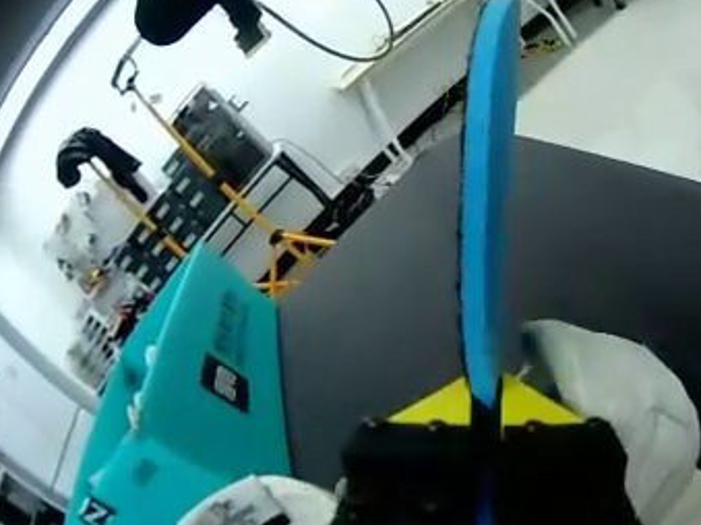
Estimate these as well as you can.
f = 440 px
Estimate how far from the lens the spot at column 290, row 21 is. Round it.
103 inches
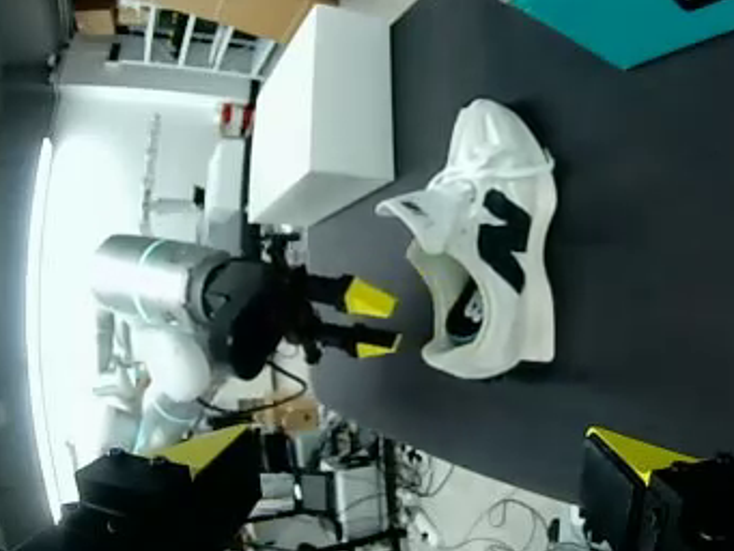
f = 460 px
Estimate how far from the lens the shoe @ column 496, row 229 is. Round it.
16 inches
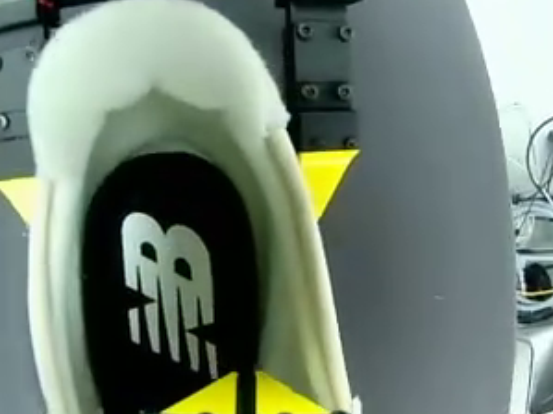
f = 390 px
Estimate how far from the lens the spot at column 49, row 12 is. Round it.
4 inches
